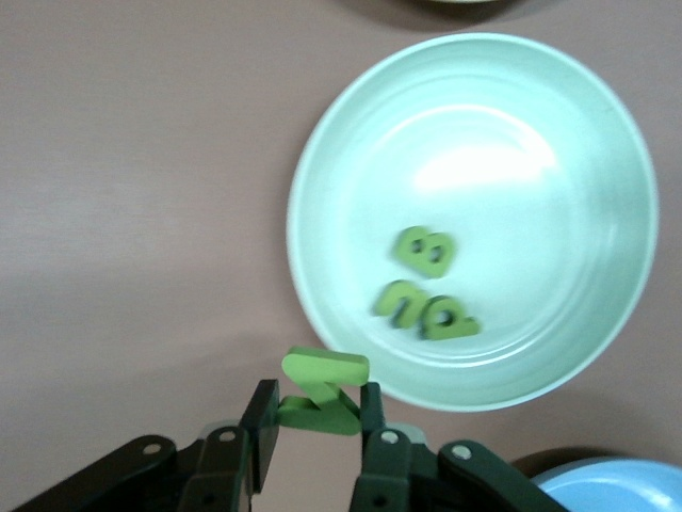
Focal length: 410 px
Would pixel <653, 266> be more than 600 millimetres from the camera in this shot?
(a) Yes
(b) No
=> (b) No
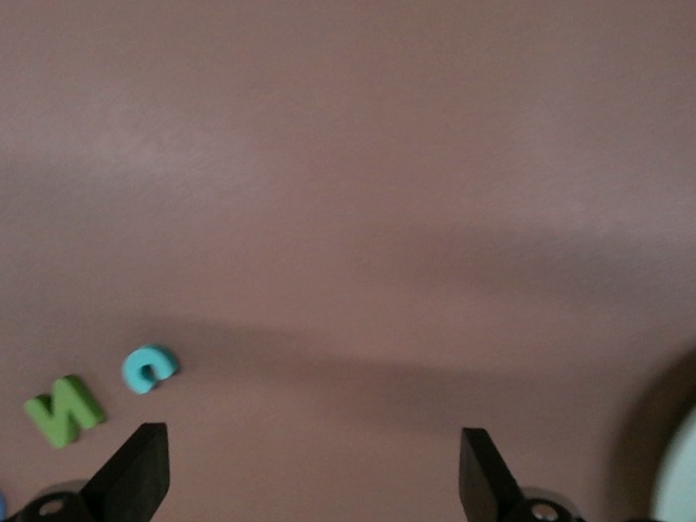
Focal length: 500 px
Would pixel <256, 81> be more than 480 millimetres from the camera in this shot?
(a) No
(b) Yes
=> (a) No
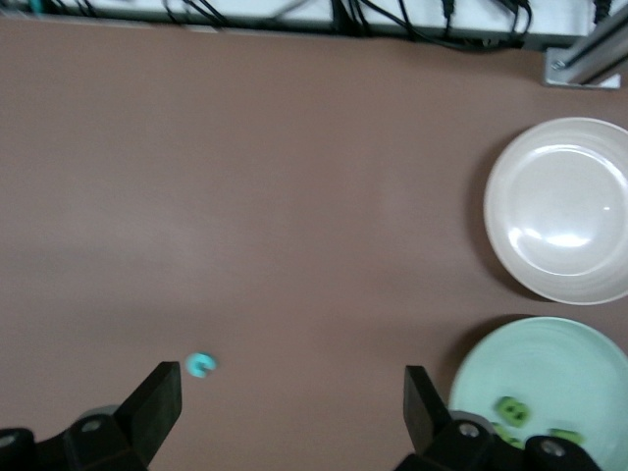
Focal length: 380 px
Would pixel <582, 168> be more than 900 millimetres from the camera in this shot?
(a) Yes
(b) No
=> (b) No
